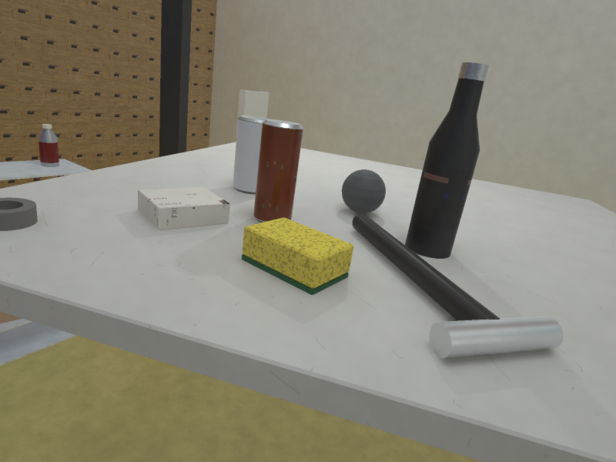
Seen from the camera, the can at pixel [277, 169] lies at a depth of 50.8 centimetres.
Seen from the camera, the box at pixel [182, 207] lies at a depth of 47.3 centimetres.
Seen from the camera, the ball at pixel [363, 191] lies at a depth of 61.2 centimetres.
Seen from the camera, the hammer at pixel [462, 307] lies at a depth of 34.5 centimetres.
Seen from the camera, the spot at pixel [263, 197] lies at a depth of 52.4 centimetres.
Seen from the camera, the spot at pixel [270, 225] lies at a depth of 42.3 centimetres.
